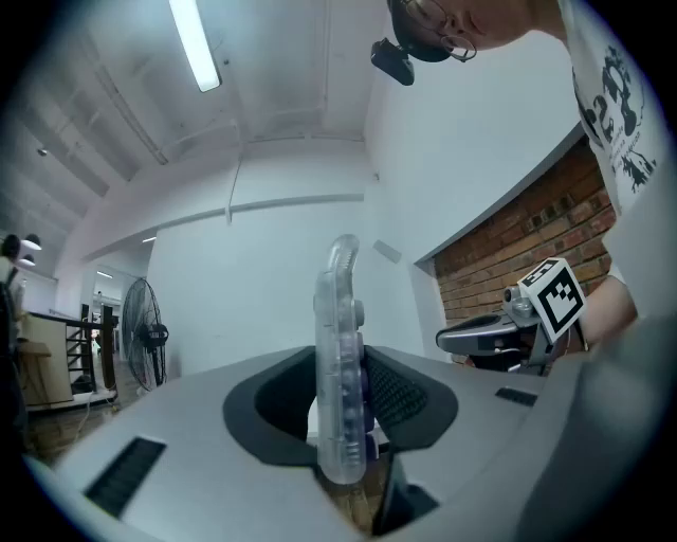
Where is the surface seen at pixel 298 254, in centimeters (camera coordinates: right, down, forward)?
(-32.4, -12.6, 127.6)

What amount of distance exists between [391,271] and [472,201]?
31.46 inches

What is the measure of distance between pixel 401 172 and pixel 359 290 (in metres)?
1.022

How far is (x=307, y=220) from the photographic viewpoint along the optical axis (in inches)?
54.12

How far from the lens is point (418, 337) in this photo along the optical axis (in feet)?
3.375

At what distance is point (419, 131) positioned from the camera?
2.719ft

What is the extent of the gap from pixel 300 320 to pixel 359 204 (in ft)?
3.806

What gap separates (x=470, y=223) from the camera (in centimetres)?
65.9

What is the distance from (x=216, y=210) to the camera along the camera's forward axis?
1.277 metres

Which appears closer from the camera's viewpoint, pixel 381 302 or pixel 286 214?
pixel 381 302

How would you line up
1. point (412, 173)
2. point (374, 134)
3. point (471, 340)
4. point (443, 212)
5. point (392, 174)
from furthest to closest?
point (374, 134), point (392, 174), point (412, 173), point (443, 212), point (471, 340)

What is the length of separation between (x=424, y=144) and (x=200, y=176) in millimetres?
2343

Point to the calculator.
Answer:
(342, 360)

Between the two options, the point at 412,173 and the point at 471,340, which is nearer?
the point at 471,340

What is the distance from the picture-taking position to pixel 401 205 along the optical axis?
1.204m

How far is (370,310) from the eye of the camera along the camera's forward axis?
1.190m

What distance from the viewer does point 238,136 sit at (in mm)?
1445

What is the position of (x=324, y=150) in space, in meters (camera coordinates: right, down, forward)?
(-0.167, -1.388, 1.603)
